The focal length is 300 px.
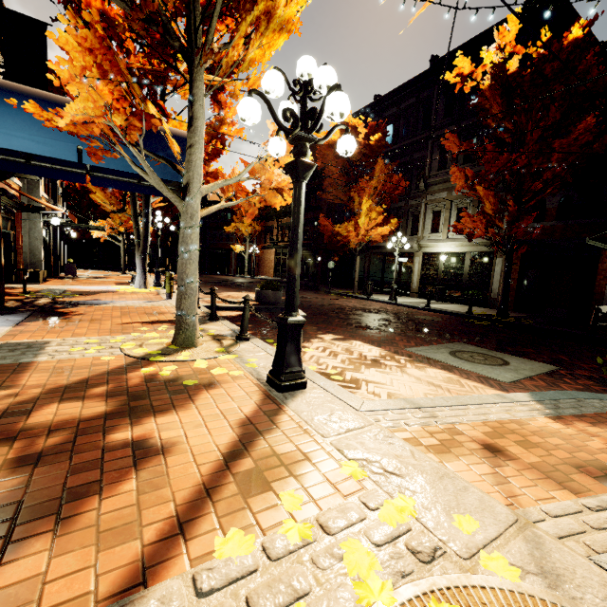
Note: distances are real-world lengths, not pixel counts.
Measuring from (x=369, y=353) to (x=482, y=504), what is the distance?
406 cm

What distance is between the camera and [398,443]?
8.59 feet

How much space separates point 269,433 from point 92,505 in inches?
51.0

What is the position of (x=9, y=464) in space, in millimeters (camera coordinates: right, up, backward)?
(-2024, -1105, -2086)

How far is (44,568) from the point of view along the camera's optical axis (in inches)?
55.9

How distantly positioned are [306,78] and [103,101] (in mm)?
2436

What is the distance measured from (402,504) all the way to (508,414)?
2.16 metres

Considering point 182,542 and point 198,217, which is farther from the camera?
point 198,217

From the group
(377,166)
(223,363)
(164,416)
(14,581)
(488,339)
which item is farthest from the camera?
(377,166)

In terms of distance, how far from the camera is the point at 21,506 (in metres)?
1.75

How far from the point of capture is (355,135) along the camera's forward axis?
1588cm

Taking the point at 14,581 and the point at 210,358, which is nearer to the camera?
the point at 14,581

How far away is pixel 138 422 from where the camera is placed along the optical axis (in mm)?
2711

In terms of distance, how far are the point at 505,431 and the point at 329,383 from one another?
190 centimetres

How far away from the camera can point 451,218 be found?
58.7 ft

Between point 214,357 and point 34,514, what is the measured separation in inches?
116

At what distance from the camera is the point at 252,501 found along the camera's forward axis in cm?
190

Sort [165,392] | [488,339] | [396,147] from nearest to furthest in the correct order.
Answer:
1. [165,392]
2. [488,339]
3. [396,147]

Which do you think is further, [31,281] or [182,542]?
[31,281]

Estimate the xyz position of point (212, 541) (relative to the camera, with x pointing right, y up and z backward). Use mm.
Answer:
(-480, -1258, -1607)

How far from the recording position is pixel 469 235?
12781 millimetres

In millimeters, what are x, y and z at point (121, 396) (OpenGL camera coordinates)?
(-1902, -978, -3178)

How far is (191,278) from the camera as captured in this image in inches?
196
